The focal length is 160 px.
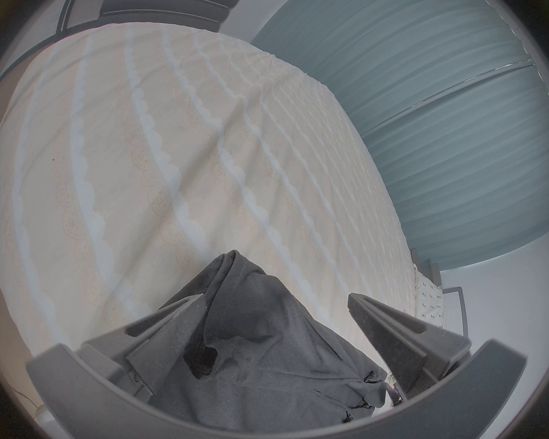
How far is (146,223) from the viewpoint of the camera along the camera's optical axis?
101 millimetres

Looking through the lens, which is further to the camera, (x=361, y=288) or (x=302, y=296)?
(x=361, y=288)

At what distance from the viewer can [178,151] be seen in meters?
0.134

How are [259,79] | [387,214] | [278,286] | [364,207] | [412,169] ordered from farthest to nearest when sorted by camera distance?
1. [412,169]
2. [387,214]
3. [364,207]
4. [259,79]
5. [278,286]

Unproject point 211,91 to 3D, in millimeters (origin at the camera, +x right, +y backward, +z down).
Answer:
(-100, -194, -202)

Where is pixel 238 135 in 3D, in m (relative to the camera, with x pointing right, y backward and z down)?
(-0.050, -0.199, -0.117)

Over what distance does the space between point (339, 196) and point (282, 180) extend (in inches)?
7.06

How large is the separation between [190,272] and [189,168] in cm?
9.5

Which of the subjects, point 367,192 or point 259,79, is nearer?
point 259,79

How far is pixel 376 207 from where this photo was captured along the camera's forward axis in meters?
0.566

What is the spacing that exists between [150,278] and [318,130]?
1.573ft

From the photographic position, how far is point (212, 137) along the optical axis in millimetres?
157

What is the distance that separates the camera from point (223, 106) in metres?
0.198

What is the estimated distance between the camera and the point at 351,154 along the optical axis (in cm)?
54.8

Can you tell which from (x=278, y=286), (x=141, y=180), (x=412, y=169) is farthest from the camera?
(x=412, y=169)

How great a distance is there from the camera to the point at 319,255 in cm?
23.7

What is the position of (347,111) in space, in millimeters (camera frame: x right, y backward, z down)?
(669, -1183, -1002)

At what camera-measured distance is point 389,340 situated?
1.83 inches

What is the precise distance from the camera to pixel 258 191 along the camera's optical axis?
7.63 inches

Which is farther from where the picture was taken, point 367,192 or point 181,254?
point 367,192

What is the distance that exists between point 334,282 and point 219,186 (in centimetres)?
22.9

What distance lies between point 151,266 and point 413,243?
2016 millimetres

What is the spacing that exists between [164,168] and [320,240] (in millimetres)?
229
